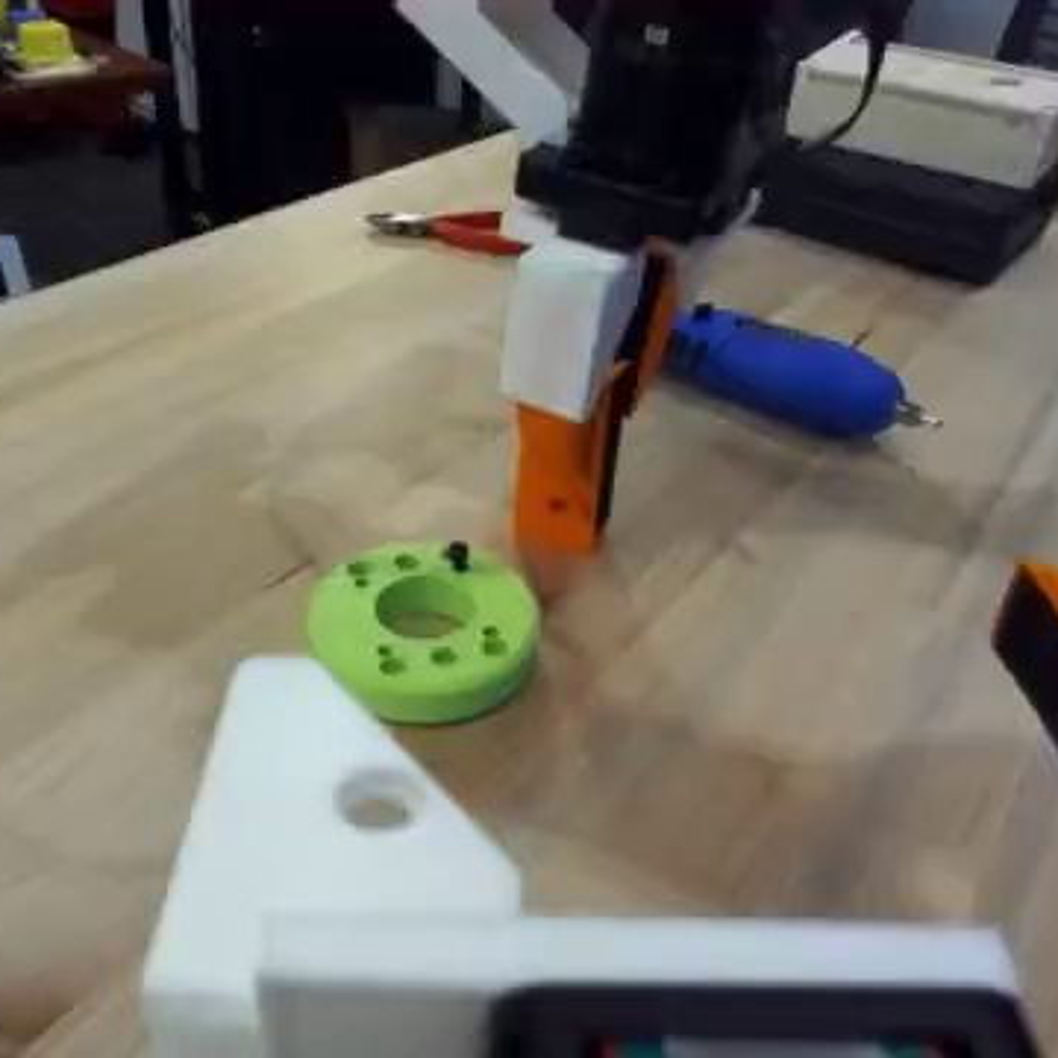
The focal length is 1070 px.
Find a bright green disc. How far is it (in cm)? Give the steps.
Location: (424, 627)
Edges: (310, 633), (539, 633)
Apparent size = 539 - 310 = 229 px
True size ≈ 8.5 cm
Depth = focal length · true size / apparent size = 1070 · 8.5 / 229 = 39.7 cm
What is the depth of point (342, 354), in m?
0.618
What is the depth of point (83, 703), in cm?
38.7
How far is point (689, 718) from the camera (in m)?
0.399
